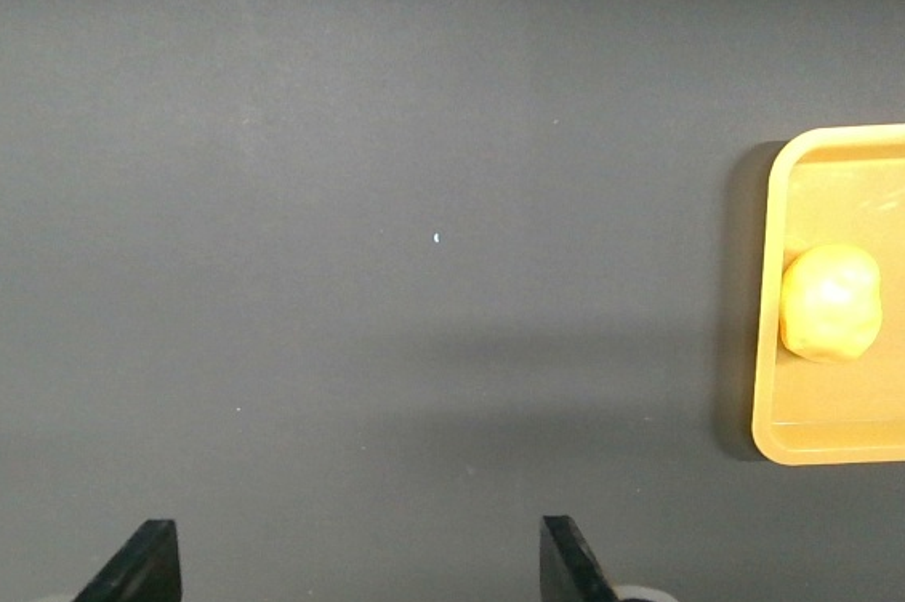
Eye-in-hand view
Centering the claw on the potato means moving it thirty-two centimetres to the right and five centimetres up.
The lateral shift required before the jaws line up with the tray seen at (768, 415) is thirty centimetres to the right.
